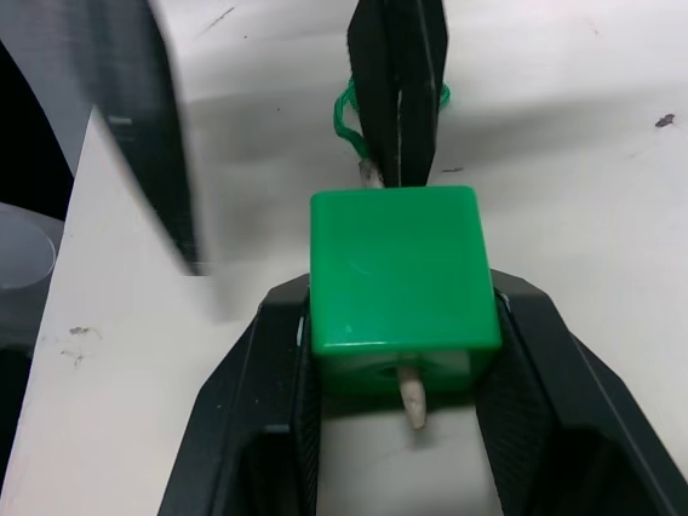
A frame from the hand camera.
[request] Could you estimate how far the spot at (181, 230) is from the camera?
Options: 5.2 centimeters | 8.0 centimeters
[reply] 8.0 centimeters
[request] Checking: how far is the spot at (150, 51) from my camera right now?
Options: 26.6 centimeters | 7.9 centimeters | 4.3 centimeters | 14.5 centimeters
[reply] 7.9 centimeters
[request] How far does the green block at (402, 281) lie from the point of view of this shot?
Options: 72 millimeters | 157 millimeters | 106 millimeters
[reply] 72 millimeters
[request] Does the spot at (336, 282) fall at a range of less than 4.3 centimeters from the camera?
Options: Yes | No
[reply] No
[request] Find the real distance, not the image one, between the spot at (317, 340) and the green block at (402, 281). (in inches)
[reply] 0.6 inches
